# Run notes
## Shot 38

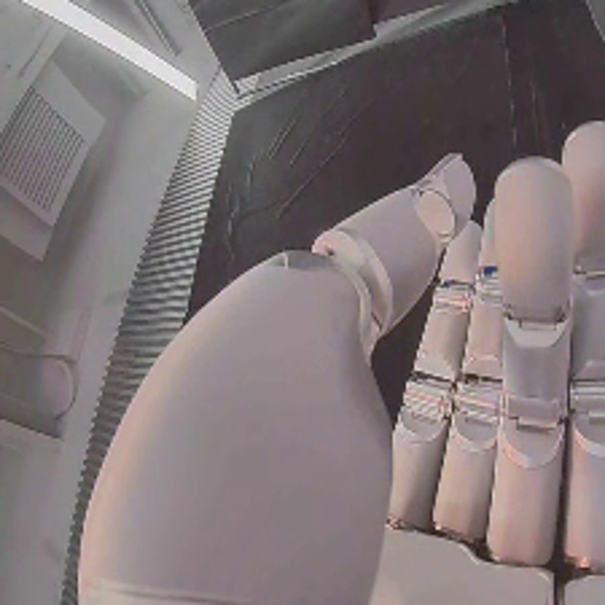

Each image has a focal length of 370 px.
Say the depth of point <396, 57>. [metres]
1.08
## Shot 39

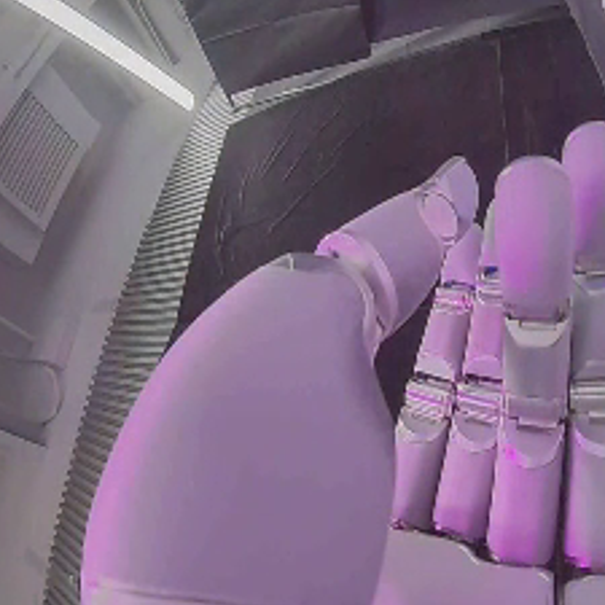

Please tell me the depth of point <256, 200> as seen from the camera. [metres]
1.23
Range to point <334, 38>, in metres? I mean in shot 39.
1.18
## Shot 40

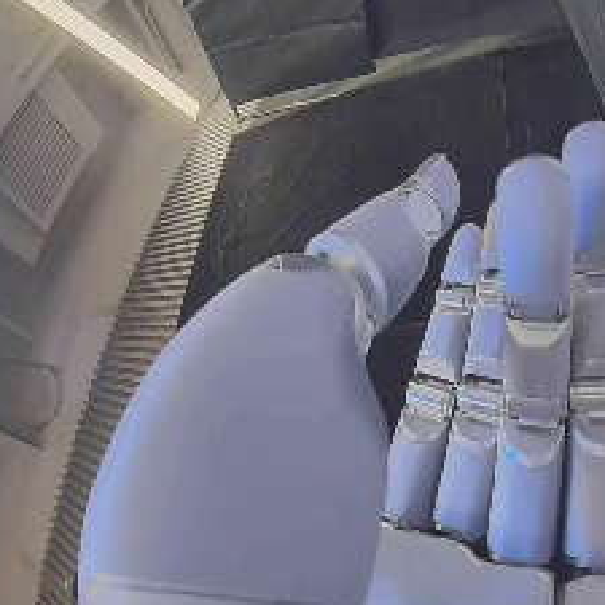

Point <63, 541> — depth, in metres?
1.08
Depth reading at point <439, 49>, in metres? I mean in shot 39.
1.03
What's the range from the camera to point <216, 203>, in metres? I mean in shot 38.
1.38
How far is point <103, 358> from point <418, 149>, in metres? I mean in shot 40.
1.31
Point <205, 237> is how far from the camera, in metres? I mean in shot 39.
1.32
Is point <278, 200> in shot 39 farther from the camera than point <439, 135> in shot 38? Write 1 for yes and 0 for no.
1
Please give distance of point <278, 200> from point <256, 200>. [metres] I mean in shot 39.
0.10
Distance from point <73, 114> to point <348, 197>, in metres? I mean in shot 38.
1.85
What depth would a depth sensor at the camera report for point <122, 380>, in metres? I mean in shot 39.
1.25
